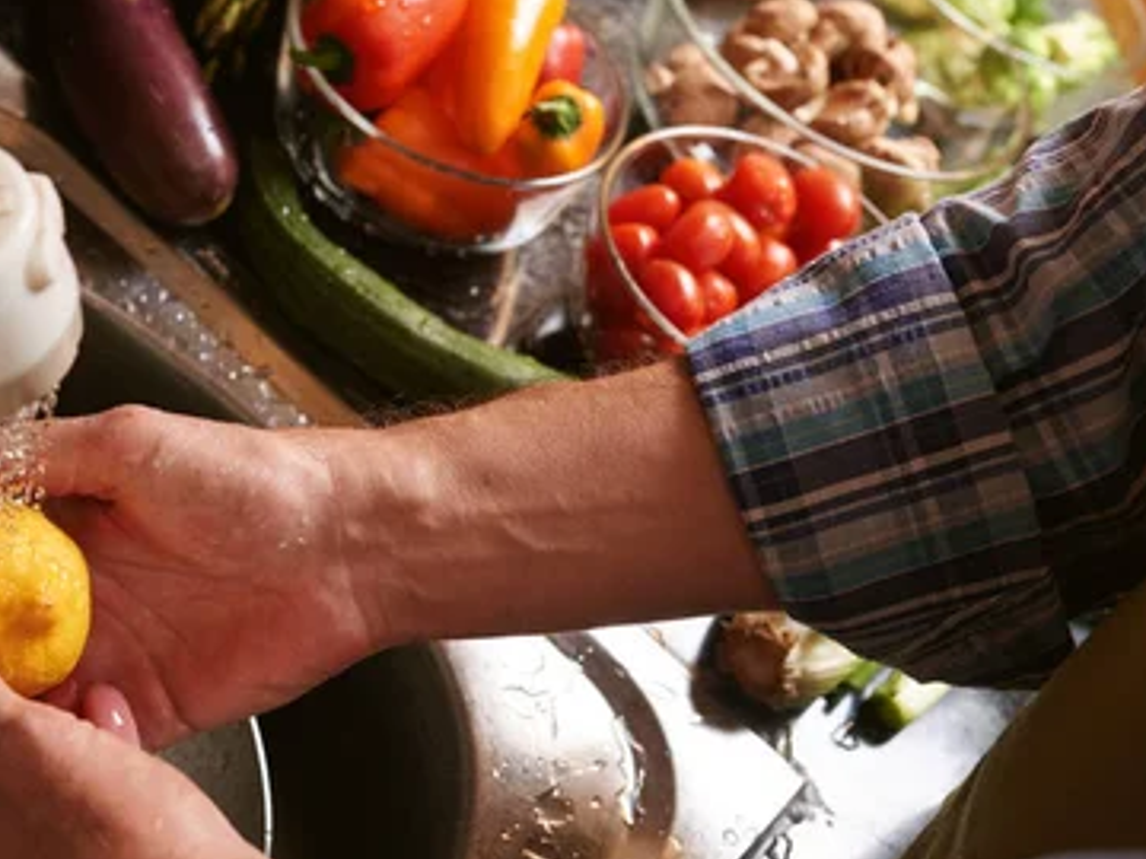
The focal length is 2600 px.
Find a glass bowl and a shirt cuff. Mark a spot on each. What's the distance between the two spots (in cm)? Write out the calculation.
Glass bowl: pixel (781, 119), depth ≈ 123.4 cm
Shirt cuff: pixel (883, 466), depth ≈ 92.1 cm
Offset across the image ≈ 16.1 cm
Depth offset = 123.4 − 92.1 = 31.3 cm
Straight-line distance = √(offset across the image² + depth offset²) = √(16.1² + 31.3²) = 35.2 cm
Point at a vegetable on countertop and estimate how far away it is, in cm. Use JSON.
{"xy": [135, 55], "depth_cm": 115.1}
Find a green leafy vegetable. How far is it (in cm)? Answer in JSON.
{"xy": [1001, 17], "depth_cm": 140.5}
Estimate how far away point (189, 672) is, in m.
1.00
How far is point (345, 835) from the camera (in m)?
1.07
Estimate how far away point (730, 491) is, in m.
0.94
